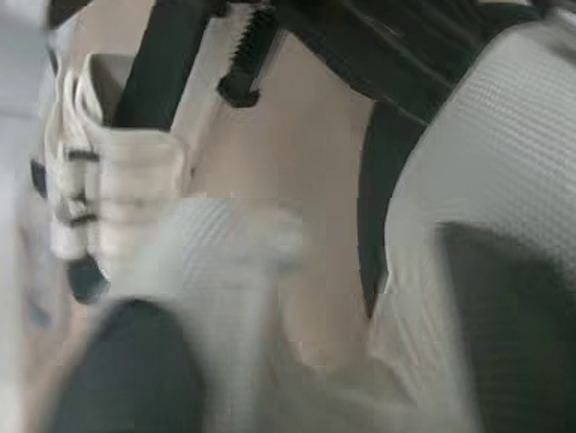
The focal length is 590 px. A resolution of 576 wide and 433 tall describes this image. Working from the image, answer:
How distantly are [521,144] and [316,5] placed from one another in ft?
0.226

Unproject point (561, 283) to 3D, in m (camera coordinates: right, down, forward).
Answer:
(0.037, 0.009, 0.079)

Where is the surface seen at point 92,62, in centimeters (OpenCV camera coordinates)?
(-11.5, -9.0, 34.4)

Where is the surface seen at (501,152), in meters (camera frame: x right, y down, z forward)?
(0.036, -0.011, 0.099)

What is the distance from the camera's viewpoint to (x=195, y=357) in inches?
2.64

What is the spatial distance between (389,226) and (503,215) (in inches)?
1.51

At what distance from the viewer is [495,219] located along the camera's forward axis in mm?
97

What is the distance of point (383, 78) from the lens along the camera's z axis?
0.143m

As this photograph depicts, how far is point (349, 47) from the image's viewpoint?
0.144 meters

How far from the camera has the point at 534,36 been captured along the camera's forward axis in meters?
0.108

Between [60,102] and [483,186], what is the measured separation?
0.286 m

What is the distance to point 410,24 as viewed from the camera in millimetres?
137

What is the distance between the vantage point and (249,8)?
148 mm

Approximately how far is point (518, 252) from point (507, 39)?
0.155 ft

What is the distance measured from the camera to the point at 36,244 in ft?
1.867

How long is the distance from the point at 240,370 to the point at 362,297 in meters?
0.122

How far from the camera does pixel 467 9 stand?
0.135 m
